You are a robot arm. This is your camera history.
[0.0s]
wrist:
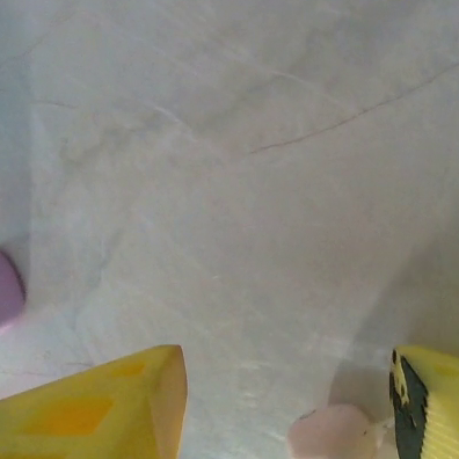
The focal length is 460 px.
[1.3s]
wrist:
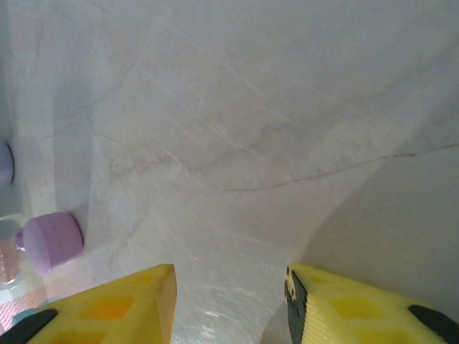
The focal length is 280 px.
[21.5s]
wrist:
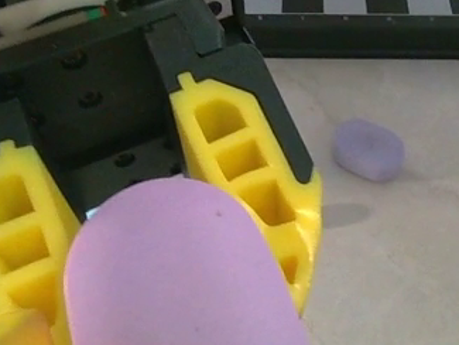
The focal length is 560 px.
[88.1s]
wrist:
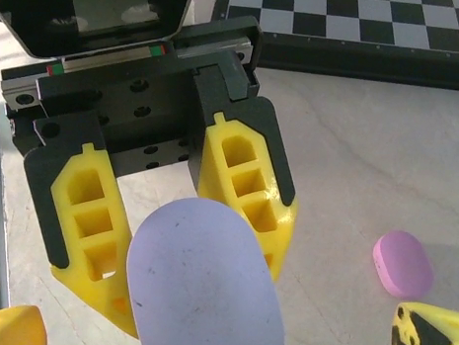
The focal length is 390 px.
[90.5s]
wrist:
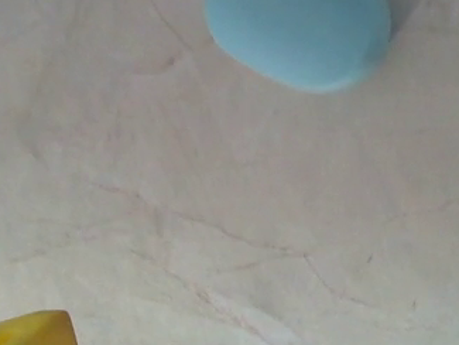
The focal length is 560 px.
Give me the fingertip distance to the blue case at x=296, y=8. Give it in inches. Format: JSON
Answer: {"estimate_in": 3.9}
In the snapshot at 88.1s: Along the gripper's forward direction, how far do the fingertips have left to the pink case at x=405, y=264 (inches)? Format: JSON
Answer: {"estimate_in": 7.9}
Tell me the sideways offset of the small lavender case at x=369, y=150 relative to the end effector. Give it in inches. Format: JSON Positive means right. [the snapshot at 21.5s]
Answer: {"right_in": 2.9}
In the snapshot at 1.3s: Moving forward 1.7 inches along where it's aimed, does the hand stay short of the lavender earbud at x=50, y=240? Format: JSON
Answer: {"estimate": true}
